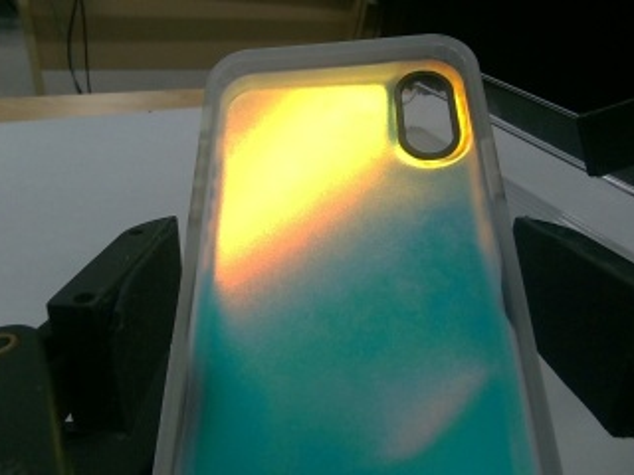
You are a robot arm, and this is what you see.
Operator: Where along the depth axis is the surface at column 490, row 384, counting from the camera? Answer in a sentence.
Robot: That's 3 in.
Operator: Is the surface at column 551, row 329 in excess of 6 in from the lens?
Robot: no
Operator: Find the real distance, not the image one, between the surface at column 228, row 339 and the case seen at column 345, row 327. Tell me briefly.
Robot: Roughly 1 in.
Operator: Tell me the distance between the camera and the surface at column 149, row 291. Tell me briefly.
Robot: Somewhere near 3 in.
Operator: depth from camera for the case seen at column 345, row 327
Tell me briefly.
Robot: Somewhere near 3 in.
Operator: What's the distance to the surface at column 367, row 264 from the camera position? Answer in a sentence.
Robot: I'd estimate 3 in.
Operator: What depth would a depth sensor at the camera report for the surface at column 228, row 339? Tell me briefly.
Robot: Close to 3 in.
